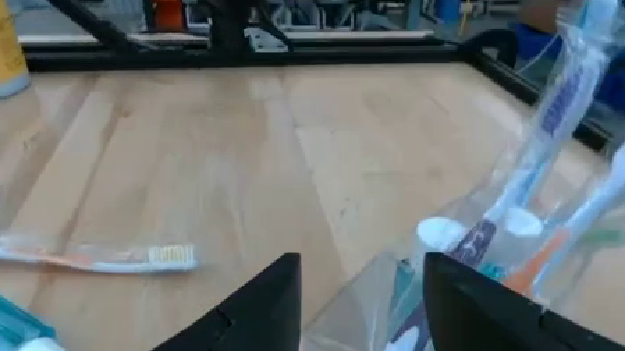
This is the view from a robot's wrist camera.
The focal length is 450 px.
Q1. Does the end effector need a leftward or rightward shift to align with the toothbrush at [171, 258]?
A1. left

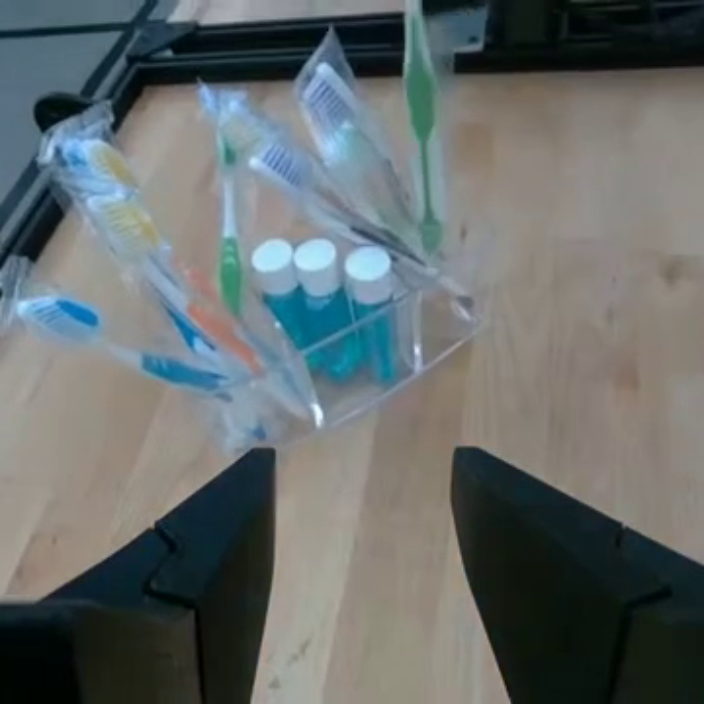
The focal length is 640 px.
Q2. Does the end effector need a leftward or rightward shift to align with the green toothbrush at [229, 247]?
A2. left

